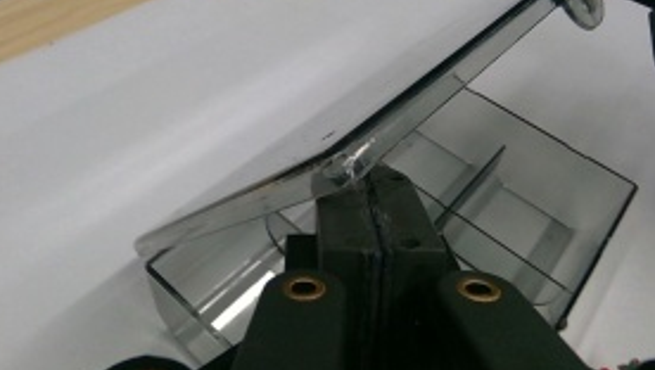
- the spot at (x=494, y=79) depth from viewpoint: 0.354m
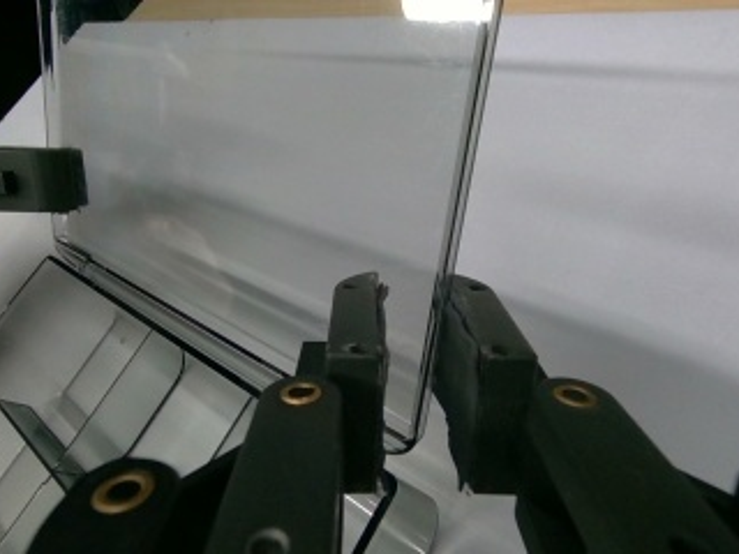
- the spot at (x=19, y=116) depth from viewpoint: 0.432m
